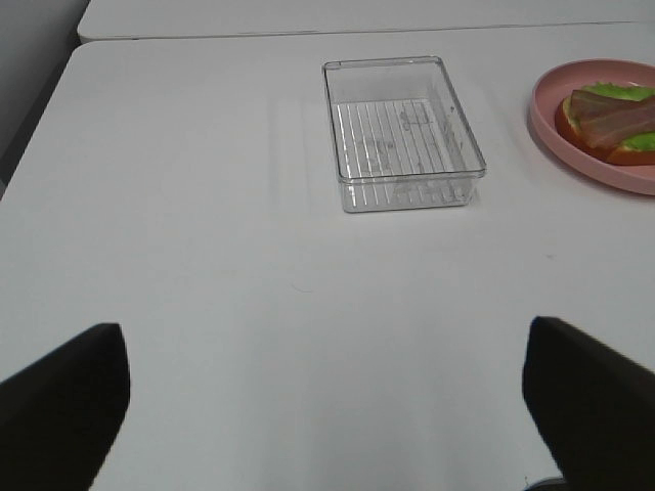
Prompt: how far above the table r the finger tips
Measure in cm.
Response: 24.2

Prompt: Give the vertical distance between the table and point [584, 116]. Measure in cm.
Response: 3.0

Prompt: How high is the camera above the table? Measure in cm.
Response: 35.4

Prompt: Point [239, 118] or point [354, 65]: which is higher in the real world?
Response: point [354, 65]

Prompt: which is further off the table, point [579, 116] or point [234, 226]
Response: point [579, 116]

